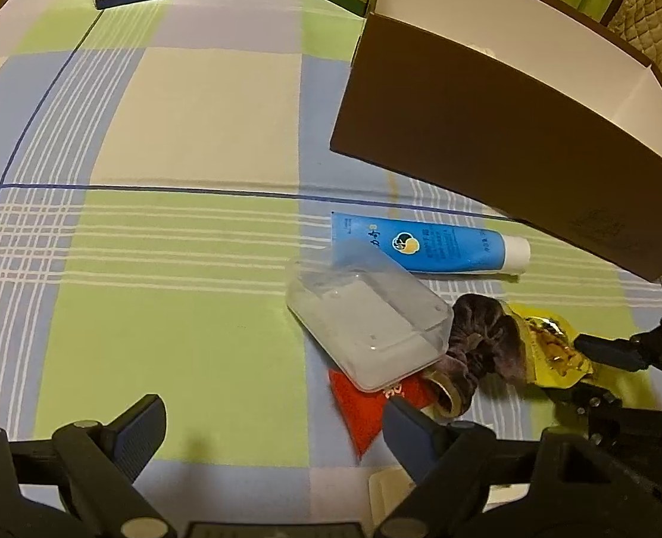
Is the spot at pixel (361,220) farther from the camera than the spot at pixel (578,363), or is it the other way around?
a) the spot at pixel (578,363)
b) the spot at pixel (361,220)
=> b) the spot at pixel (361,220)
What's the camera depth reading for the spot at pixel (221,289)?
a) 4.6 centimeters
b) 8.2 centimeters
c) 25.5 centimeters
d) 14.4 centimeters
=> c) 25.5 centimeters
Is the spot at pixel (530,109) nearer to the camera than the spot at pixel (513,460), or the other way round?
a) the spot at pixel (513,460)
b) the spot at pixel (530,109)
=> a) the spot at pixel (513,460)
